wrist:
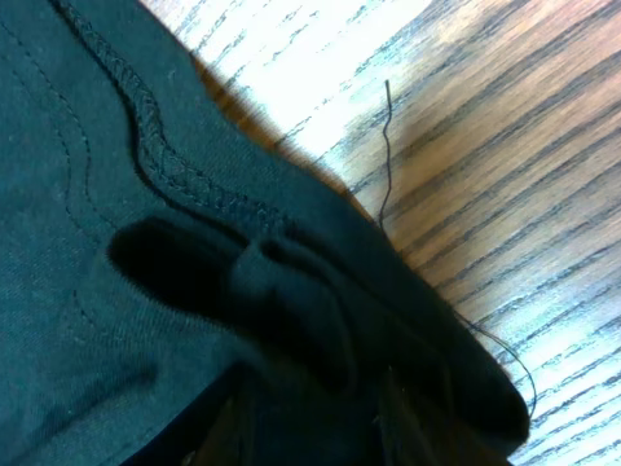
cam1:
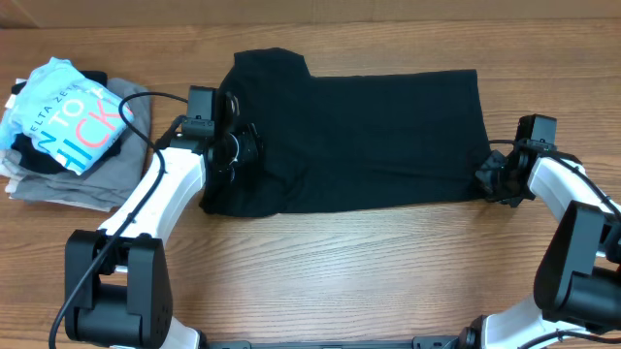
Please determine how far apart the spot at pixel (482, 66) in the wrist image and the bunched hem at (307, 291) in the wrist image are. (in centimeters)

5.8

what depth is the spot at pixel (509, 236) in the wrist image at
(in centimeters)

8.7

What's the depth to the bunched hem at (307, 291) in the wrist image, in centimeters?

9.2

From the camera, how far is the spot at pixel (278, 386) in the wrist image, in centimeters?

9.1

